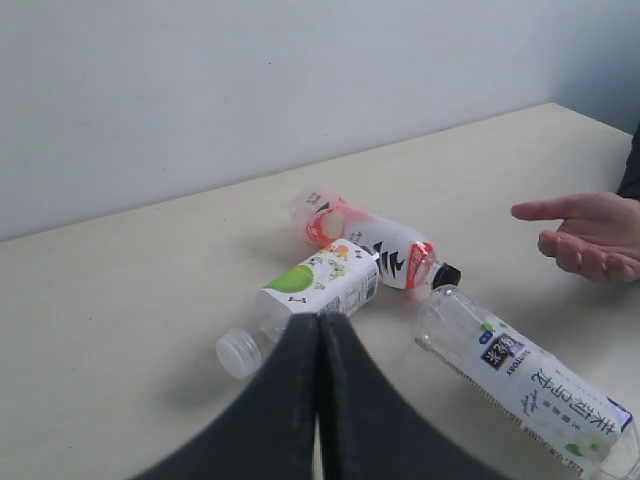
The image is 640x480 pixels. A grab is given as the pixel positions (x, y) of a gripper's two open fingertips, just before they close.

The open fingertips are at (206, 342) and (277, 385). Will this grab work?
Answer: Yes

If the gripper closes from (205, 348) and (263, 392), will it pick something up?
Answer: Yes

